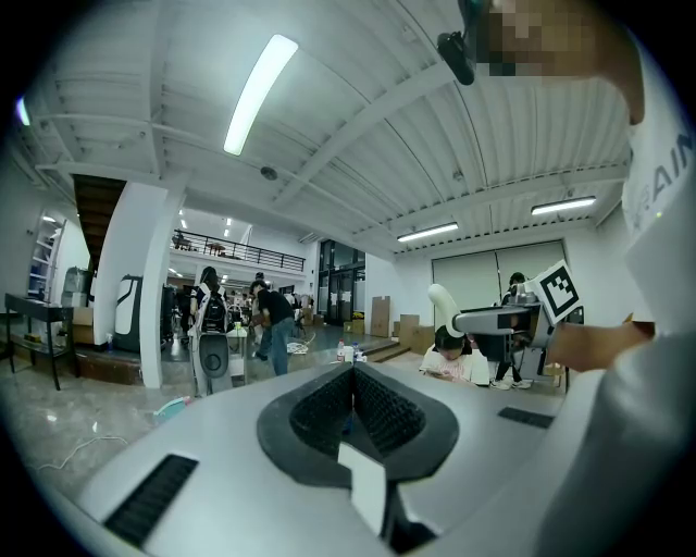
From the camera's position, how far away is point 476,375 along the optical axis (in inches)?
30.71

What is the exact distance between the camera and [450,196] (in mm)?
2169

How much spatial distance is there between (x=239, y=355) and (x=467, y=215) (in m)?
4.274

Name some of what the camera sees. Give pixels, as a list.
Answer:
- soap (444, 309)

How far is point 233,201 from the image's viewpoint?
200.7 cm

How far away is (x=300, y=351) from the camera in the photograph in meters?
2.237

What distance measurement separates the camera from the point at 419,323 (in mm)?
4238

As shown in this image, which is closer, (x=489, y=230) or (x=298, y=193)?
(x=298, y=193)

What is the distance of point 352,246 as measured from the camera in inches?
147.35

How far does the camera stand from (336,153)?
1.429 meters

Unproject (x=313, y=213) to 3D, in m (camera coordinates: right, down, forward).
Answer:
(-0.682, -1.233, 2.878)

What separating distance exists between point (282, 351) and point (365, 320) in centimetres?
346.4

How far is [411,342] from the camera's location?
164.56 inches

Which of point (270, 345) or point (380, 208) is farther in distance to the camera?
point (380, 208)

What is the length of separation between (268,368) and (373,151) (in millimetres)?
3261

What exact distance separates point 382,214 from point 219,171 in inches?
106.68

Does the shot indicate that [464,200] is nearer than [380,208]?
Yes

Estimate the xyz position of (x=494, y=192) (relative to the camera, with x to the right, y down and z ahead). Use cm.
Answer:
(208.7, -128.8, 176.7)
